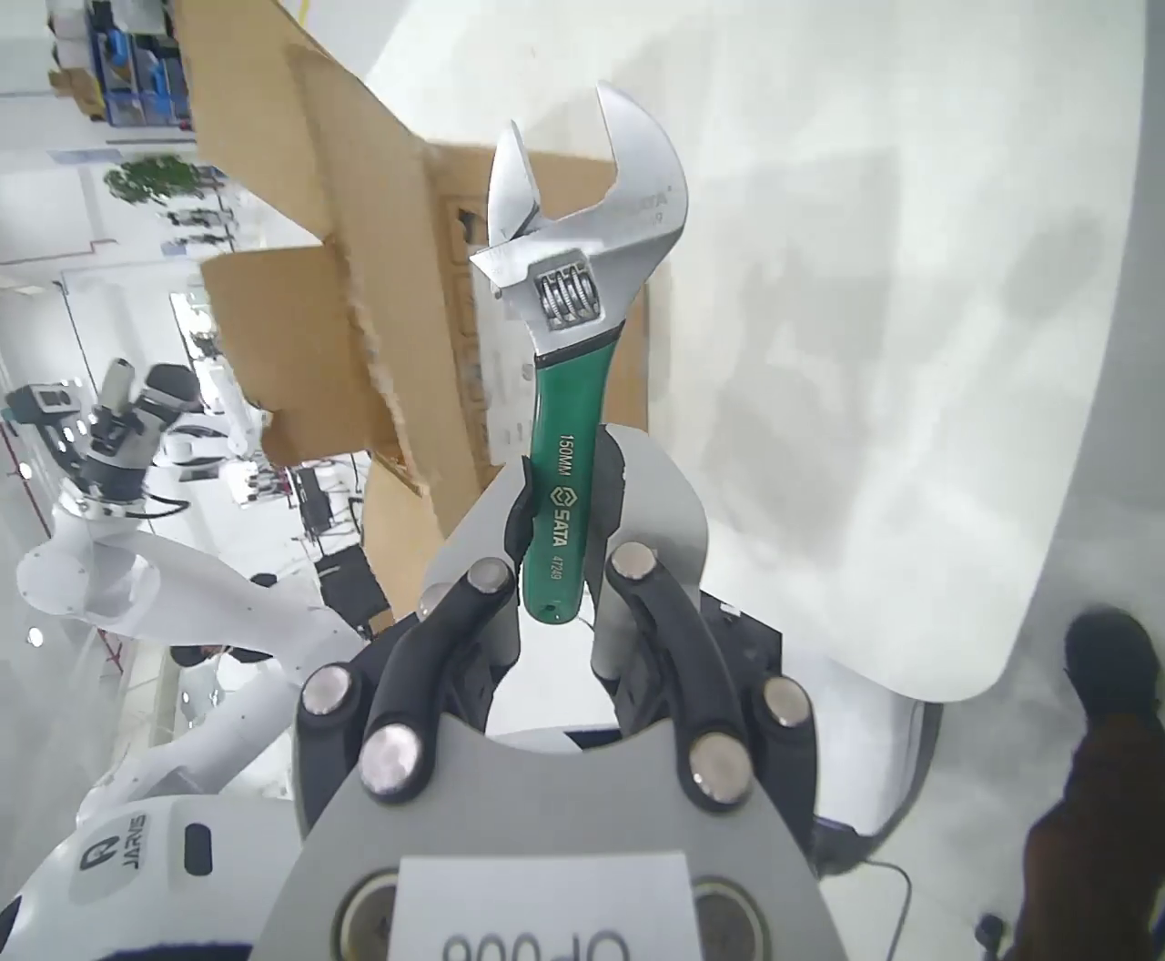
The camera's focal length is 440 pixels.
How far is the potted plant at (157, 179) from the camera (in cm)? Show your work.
Real size ~ 108.6 cm
Endpoints: (107, 185), (211, 174)
Apparent size = sqrt((211 - 107)**2 + (185 - 174)**2) = 105 px
Depth = focal length * real size / apparent size = 440 * 108.6 / 105 = 455.1 cm
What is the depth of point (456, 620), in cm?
8.1
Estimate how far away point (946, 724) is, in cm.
74.5
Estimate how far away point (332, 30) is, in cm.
220.4
